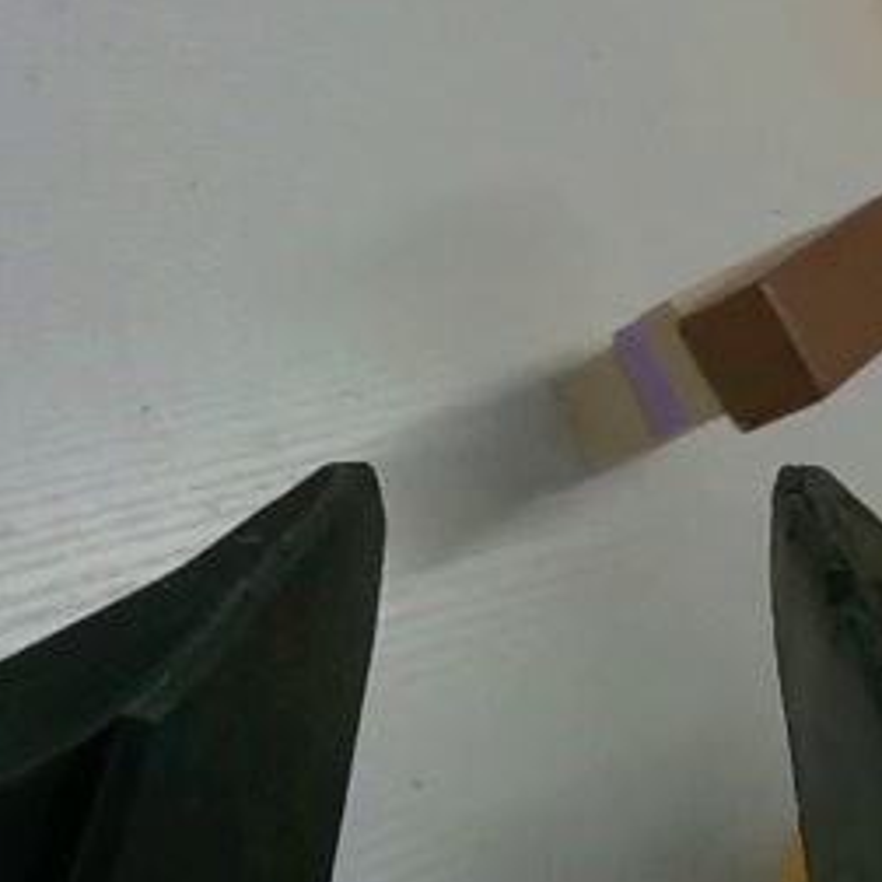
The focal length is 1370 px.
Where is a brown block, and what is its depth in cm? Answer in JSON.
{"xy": [803, 323], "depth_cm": 28.4}
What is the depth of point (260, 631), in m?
0.102
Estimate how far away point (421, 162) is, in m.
0.360
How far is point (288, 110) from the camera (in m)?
0.341
